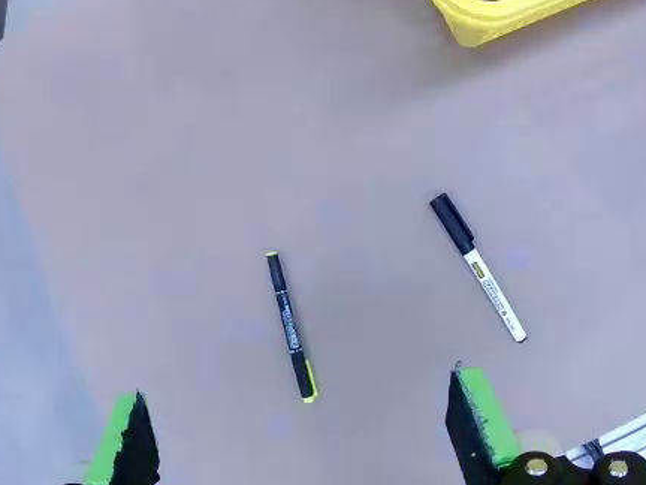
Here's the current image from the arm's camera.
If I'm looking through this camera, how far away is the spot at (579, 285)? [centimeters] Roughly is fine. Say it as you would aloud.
Forty-two centimetres
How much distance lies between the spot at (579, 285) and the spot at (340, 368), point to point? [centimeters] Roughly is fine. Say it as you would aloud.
Twenty-one centimetres
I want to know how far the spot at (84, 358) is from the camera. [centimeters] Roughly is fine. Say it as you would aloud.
Fifty centimetres
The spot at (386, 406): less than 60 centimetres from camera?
Yes
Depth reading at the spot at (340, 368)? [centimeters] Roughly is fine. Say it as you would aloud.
Forty-six centimetres
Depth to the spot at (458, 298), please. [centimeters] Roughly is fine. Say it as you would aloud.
Forty-four centimetres
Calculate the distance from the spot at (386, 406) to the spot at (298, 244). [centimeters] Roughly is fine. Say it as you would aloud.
Sixteen centimetres
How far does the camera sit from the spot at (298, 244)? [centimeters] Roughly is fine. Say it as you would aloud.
Forty-five centimetres
